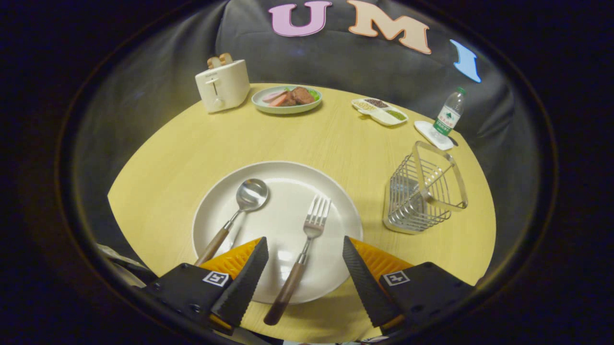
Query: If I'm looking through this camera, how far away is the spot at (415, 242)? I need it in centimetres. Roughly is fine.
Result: 18
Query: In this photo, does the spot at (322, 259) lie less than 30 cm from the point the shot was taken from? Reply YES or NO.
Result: YES
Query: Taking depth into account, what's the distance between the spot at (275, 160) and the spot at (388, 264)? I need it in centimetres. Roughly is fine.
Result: 25
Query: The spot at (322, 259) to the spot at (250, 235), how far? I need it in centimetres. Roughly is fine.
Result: 10
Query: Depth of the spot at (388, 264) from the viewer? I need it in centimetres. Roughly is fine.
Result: 8
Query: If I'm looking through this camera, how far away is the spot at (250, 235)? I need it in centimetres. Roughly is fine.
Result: 18
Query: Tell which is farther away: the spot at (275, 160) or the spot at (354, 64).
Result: spot at (354, 64)
